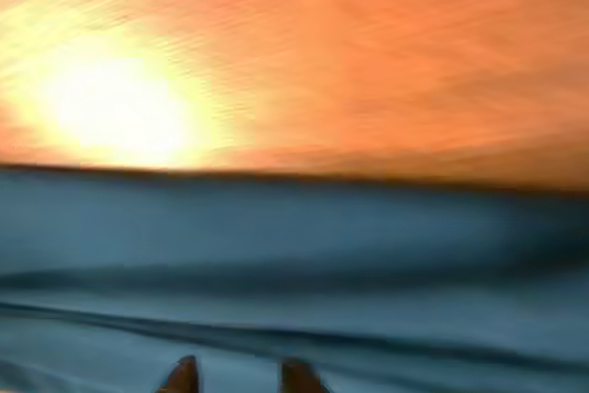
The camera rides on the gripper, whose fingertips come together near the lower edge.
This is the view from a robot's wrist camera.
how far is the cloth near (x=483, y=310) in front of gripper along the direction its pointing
3.0 inches
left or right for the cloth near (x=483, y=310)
right
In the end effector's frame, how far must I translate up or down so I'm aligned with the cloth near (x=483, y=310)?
down: 1.5 inches
